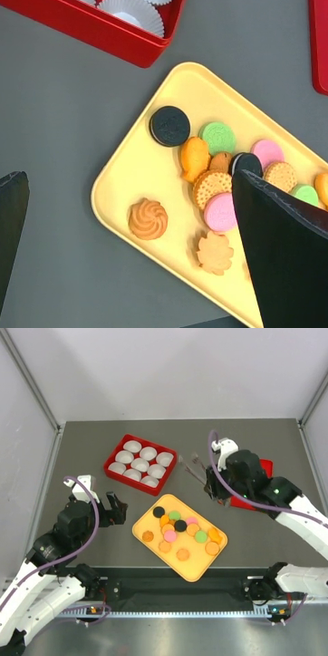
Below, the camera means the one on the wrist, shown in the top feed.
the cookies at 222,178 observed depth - 379 mm
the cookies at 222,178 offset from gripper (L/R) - Right 100 mm
